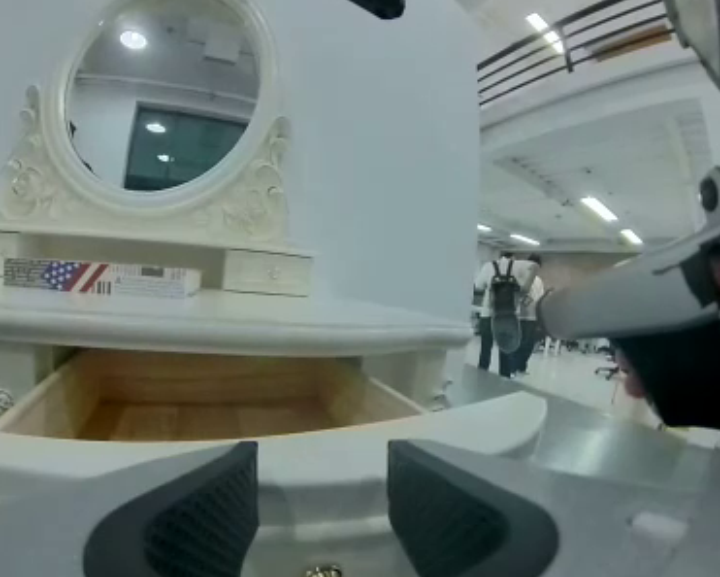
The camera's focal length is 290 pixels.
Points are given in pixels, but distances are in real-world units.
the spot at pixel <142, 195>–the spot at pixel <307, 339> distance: 53 cm
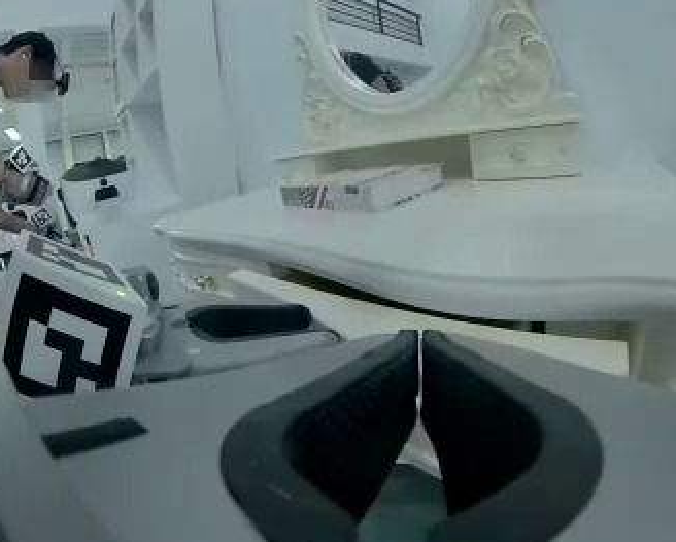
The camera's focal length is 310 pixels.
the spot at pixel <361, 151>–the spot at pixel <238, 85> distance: 77 cm
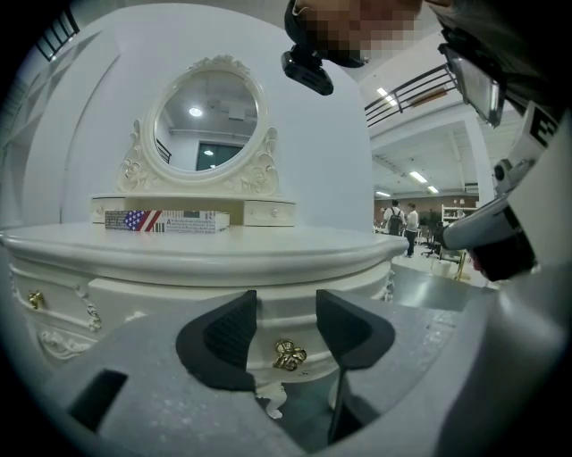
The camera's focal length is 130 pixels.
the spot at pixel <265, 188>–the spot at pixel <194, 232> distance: 37 cm
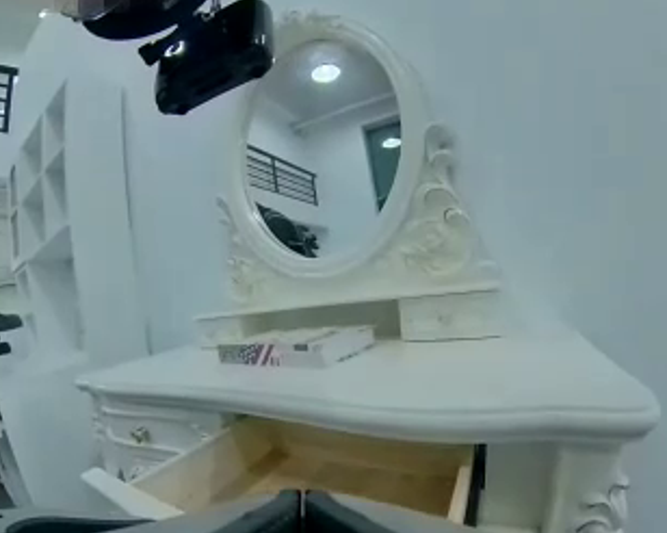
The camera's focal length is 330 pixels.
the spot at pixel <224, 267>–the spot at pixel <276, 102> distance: 50 cm
